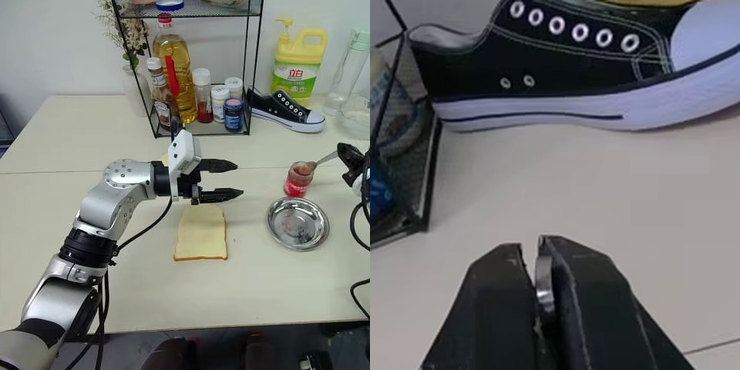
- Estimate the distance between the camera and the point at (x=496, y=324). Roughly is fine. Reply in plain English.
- Roughly 72 mm from the viewpoint.
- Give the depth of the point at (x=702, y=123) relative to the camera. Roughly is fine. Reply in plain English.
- It's roughly 393 mm from the lens.
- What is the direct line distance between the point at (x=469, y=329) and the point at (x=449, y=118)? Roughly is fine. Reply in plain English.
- I get 434 mm.
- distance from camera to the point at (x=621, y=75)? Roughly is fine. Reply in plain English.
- I'd say 393 mm.
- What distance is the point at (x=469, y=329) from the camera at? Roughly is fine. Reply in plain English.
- Maybe 72 mm.
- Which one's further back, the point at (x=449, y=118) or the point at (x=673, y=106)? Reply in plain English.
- The point at (x=449, y=118), by depth.
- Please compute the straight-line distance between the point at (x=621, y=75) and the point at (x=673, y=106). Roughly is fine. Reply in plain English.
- About 35 mm apart.
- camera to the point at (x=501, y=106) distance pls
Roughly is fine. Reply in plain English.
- 464 mm or so.
